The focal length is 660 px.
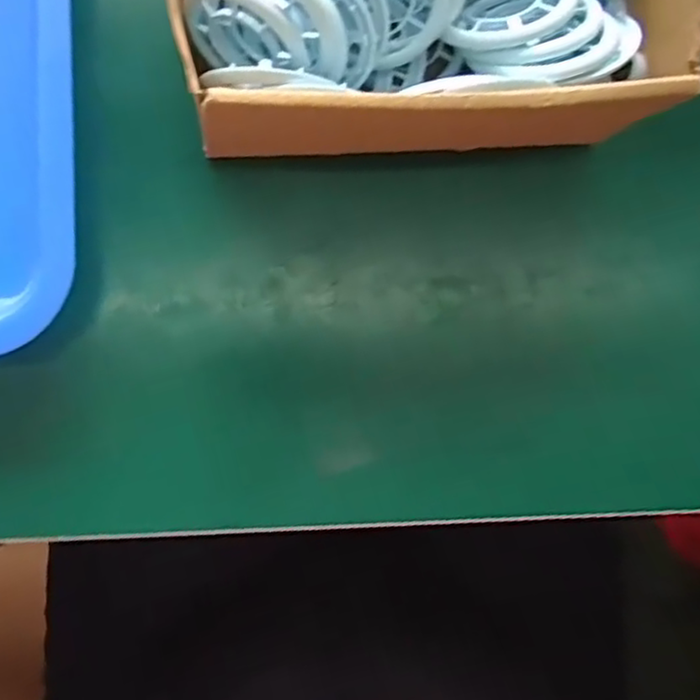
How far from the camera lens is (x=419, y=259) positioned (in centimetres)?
29.5

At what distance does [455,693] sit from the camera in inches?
19.08

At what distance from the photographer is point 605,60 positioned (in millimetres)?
256

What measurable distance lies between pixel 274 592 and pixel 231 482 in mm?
157

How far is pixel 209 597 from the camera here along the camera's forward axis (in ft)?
1.394

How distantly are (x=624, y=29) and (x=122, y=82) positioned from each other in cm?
20.9

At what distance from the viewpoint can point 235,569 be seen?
0.437 m

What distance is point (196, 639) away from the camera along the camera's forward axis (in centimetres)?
42.0

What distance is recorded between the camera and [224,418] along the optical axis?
309mm

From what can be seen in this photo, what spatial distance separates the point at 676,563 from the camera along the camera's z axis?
1.073m

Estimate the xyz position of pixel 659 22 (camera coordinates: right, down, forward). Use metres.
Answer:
(0.121, -0.132, 0.263)

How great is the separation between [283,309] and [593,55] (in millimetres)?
160

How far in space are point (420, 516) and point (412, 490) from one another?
1.1 cm

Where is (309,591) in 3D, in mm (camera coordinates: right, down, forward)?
(-32, 152, 463)

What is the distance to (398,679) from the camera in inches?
18.57

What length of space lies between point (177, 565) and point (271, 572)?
0.063 m

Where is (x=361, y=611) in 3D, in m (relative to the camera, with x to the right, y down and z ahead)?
(0.001, 0.167, 0.477)
